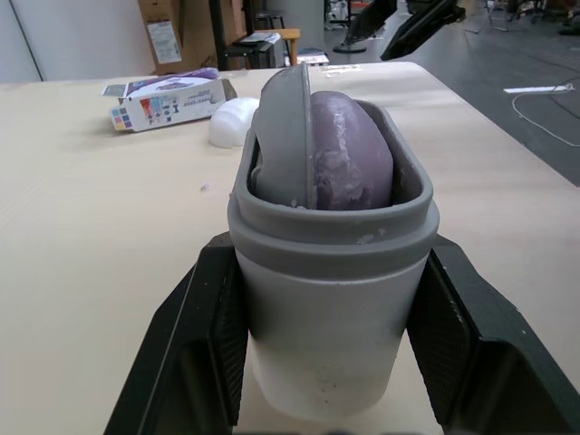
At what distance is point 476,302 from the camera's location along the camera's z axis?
0.204 ft

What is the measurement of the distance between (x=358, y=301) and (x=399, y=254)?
1.2cm

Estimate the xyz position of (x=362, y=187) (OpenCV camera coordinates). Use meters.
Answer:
(0.014, -0.006, 0.069)

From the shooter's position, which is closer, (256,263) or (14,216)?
(256,263)

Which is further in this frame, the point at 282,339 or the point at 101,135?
the point at 101,135

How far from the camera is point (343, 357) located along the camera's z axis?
76 millimetres

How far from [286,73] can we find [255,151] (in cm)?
1.9

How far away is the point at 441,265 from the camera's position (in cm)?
7.0

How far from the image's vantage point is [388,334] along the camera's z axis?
7.6 centimetres

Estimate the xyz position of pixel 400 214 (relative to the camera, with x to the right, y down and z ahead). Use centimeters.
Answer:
(1.8, -0.1, 5.9)

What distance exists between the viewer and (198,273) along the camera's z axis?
0.071m

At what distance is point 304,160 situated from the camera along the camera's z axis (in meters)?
0.065

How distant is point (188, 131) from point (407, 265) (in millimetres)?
338

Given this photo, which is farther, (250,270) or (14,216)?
(14,216)

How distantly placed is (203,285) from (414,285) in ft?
0.137

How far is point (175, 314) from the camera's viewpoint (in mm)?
63

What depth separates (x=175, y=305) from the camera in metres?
0.064

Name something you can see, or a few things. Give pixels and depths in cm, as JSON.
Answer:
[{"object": "case", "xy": [332, 299], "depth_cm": 6.4}]
